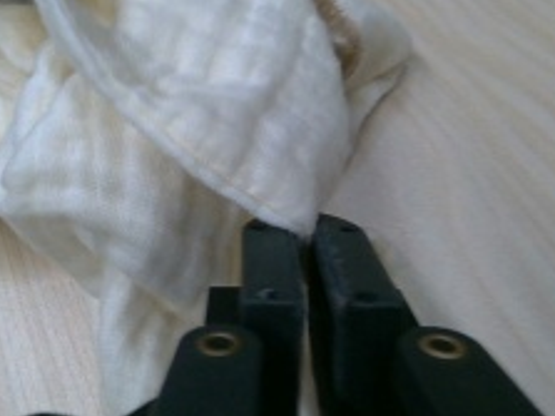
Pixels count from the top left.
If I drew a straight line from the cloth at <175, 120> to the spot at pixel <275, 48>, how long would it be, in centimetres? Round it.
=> About 2 centimetres.
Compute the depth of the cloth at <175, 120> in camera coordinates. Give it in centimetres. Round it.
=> Close to 9 centimetres.
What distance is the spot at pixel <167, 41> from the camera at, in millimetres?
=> The camera is 93 millimetres from the spot at pixel <167, 41>.
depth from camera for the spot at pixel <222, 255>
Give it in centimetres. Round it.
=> About 10 centimetres.
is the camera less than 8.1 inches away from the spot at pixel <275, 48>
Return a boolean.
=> true
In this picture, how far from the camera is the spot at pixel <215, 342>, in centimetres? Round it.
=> Somewhere near 7 centimetres.
